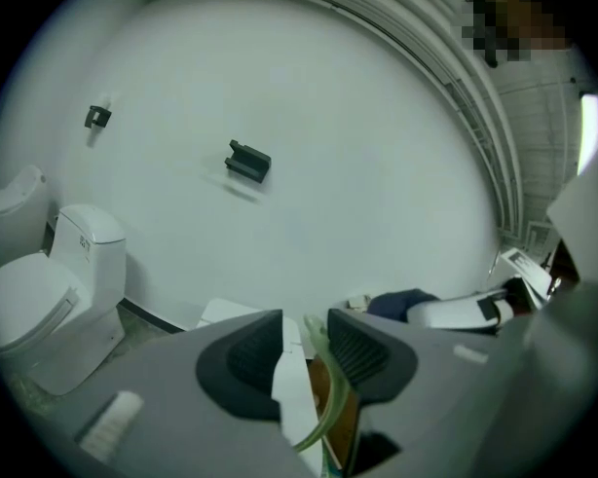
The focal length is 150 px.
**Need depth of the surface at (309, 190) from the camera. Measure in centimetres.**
65.5 cm

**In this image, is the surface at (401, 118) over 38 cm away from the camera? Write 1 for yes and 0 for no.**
1

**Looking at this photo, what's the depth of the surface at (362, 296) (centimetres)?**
82.4 cm

